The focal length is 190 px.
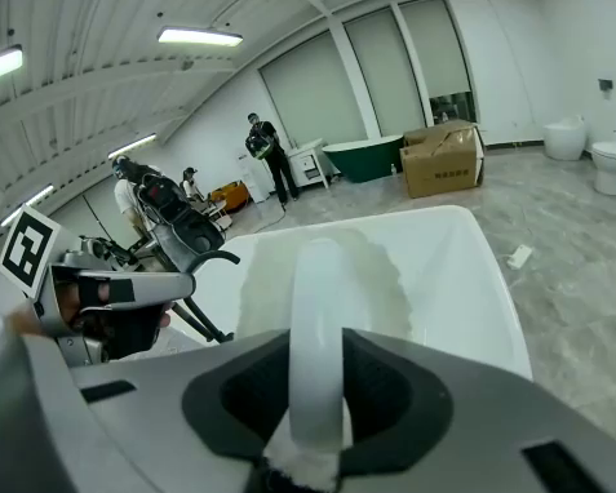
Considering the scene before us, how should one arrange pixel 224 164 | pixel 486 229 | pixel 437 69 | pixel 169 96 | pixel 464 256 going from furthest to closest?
pixel 224 164 > pixel 169 96 > pixel 437 69 > pixel 486 229 > pixel 464 256

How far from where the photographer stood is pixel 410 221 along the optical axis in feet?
2.60

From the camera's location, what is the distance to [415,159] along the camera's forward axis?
5.540ft

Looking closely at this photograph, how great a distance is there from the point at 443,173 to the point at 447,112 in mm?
1727

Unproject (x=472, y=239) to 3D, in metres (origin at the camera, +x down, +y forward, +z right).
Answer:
(-0.017, 0.549, 0.566)

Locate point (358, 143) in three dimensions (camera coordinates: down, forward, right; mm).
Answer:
(-1617, 2770, 785)

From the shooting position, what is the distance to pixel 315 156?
3.13 m

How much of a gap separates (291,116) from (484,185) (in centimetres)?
347.9

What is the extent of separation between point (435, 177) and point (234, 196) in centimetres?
433.2

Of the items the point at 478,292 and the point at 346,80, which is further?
the point at 346,80

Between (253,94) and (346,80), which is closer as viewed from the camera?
(346,80)

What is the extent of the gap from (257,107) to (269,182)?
5.483ft

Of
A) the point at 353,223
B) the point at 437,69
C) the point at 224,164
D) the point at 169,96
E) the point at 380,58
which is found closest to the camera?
the point at 353,223

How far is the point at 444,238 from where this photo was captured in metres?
0.74

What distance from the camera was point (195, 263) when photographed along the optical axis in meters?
0.50

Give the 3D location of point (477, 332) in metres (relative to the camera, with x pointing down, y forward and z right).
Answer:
(0.256, 0.425, 0.479)

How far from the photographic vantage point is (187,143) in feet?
15.23

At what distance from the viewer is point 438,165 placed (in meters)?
1.61

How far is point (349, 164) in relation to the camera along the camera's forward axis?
278.1cm

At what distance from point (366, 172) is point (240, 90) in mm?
3184

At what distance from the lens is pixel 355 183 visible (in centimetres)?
297.8

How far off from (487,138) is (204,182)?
263.77 inches

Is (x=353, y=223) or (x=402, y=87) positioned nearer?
(x=353, y=223)
